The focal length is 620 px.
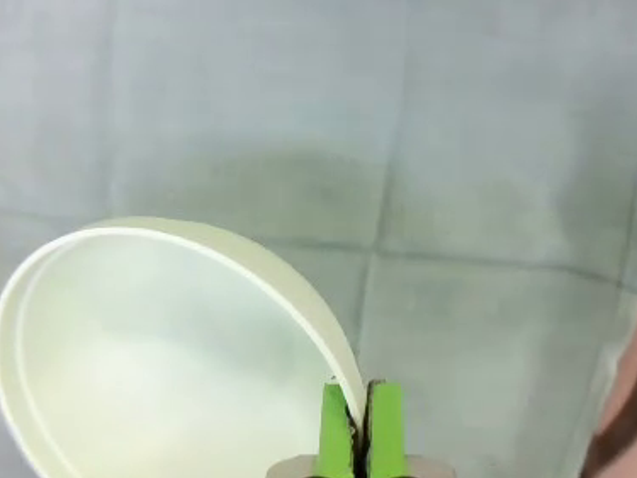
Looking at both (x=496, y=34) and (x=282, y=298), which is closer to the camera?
(x=282, y=298)

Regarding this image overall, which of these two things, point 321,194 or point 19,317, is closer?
point 19,317

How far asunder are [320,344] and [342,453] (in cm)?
2.4

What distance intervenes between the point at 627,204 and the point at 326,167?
10.7 cm

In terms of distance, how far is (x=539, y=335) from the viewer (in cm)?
22.2

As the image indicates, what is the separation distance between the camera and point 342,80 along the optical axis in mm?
210

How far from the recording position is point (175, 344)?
0.569 ft

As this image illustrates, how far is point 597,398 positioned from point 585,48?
0.430 ft

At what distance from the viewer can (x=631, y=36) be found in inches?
6.95

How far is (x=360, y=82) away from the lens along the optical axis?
209mm

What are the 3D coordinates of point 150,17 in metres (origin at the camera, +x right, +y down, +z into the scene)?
(-0.063, -0.082, 0.214)

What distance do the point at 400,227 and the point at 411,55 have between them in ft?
0.20

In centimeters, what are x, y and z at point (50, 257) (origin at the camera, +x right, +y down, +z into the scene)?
(-7.2, 0.5, 15.6)

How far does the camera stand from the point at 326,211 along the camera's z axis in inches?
8.78

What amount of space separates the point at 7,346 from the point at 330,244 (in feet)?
0.39

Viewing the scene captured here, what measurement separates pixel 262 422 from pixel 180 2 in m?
0.15

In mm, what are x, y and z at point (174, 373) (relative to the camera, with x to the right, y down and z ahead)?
(-43, 40, 177)

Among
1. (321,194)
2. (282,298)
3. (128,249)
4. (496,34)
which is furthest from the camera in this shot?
(321,194)

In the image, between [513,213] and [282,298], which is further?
[513,213]

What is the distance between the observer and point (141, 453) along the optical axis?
0.18 meters

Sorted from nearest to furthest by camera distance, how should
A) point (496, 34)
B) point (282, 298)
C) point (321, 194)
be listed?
point (282, 298)
point (496, 34)
point (321, 194)

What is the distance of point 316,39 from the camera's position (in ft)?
0.68

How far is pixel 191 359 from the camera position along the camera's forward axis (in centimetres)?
17.5
